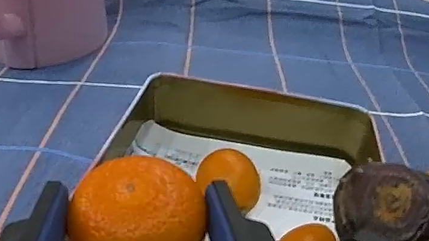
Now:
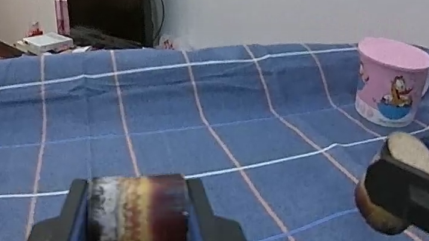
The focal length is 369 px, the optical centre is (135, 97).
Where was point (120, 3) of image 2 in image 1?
out of view
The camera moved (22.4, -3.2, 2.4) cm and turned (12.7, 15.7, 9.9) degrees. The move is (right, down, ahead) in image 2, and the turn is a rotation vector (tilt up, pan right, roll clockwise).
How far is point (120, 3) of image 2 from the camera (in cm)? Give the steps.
In image 1: out of view, so can't triangulate
Estimated depth ≈ 179.0 cm
